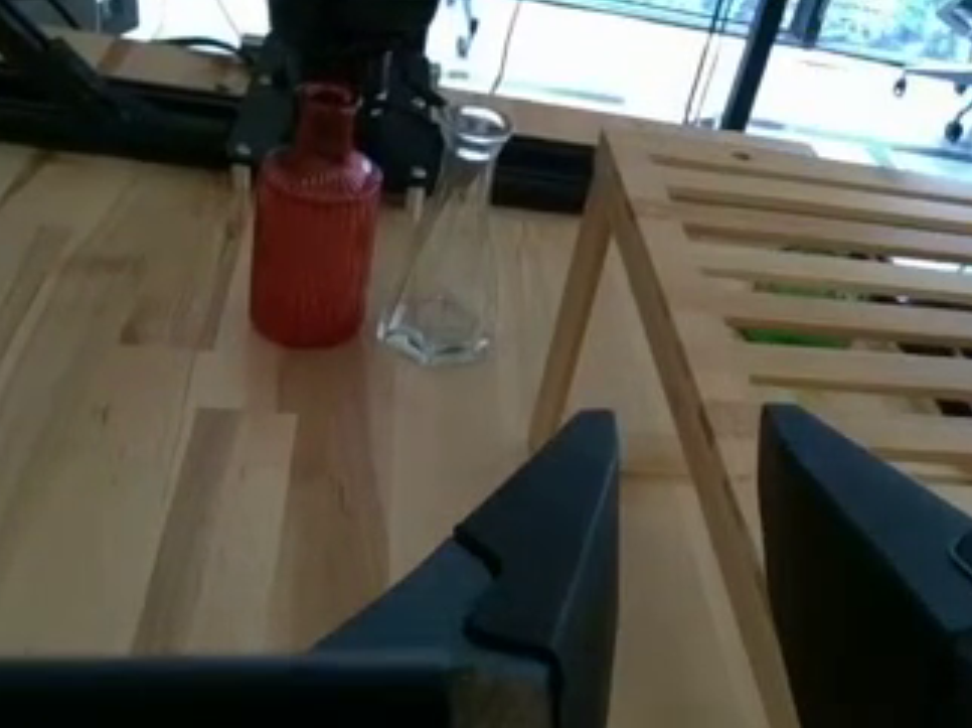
**Question:** What is the maximum extent of the red vase near (315, 219)?
a) 28.3cm b) 12.9cm
**Answer:** b

**Question:** How broad is the red vase near (315, 219)?
a) 9.0cm b) 3.2cm c) 15.1cm d) 5.4cm
**Answer:** d

**Question:** I'd like the distance from the camera to the red vase near (315, 219).
a) 46.5cm b) 27.6cm
**Answer:** a

